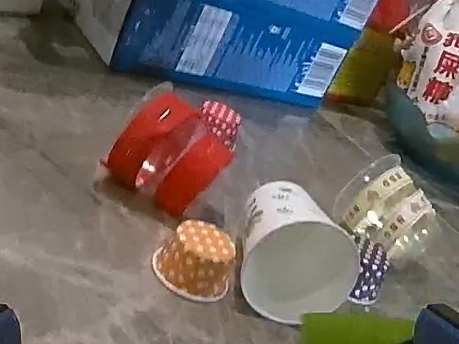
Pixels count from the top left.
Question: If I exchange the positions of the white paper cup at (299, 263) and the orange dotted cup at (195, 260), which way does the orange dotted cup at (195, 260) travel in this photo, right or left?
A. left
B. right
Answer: B.

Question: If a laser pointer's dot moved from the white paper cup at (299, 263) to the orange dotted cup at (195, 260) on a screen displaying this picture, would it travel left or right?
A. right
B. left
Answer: B.

